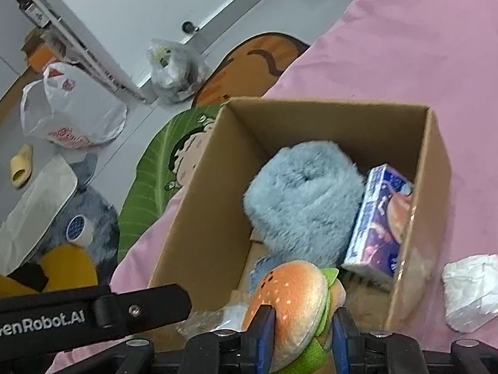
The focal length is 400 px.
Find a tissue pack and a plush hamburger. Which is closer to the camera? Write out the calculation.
Tissue pack: at (384, 214), depth ≈ 25.0 cm
Plush hamburger: at (306, 294), depth ≈ 13.8 cm
Compare the depths: 13.8 < 25.0
Closer: plush hamburger
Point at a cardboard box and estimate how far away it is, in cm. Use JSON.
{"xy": [210, 250], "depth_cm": 29.4}
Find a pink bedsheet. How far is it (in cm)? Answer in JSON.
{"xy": [497, 26], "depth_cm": 34.4}
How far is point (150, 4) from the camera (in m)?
1.088
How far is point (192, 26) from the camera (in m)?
1.214
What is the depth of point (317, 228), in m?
0.250
